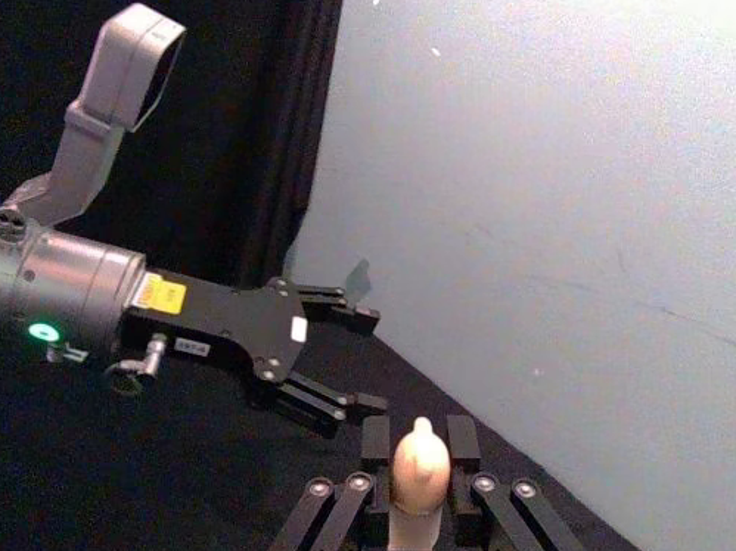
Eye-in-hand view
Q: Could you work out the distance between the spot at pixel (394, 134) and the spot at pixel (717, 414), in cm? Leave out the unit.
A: 50.8
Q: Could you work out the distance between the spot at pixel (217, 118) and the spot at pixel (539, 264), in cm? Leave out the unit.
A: 58.3
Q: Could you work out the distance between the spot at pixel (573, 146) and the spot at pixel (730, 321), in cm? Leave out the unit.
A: 20.7
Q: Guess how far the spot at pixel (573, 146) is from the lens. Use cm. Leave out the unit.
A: 52.4
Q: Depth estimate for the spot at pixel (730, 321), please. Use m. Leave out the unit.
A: 0.403
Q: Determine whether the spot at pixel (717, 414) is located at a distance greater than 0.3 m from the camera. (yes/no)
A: yes
